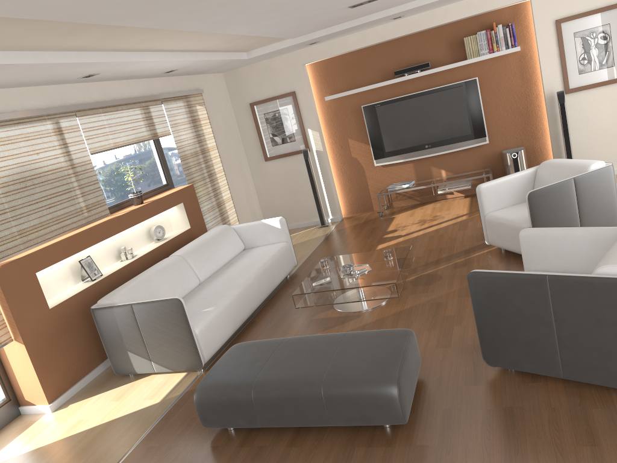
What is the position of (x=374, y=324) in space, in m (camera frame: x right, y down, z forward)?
(0.52, 0.74, 4.25)

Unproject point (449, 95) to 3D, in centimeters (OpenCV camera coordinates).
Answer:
(189, -182, 716)

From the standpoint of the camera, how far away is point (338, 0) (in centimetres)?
435

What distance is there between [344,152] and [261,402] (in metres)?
5.41

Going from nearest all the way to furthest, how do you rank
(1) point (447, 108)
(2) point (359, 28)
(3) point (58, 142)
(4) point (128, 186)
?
(3) point (58, 142) < (4) point (128, 186) < (2) point (359, 28) < (1) point (447, 108)

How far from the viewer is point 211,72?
293 inches

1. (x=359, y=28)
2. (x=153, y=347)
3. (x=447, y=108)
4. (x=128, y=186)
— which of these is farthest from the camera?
(x=447, y=108)

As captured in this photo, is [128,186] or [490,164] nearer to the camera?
[128,186]

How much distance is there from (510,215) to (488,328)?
2017 mm

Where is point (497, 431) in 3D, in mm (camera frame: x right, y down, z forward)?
(954, 1006, 2691)

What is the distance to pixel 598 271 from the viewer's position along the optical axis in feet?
8.61

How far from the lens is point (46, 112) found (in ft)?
15.4

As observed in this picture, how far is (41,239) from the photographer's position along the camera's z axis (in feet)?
14.6

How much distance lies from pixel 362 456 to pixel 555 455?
3.02 ft

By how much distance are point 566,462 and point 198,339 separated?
2660 mm

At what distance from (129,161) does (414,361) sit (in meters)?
4.21

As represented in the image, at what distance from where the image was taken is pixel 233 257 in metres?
5.93

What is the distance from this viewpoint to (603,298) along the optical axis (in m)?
2.58

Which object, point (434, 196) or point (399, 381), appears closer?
point (399, 381)

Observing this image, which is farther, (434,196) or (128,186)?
(434,196)

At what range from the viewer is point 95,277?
4945 millimetres

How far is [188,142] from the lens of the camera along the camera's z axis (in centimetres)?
673

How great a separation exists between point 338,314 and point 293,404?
169cm
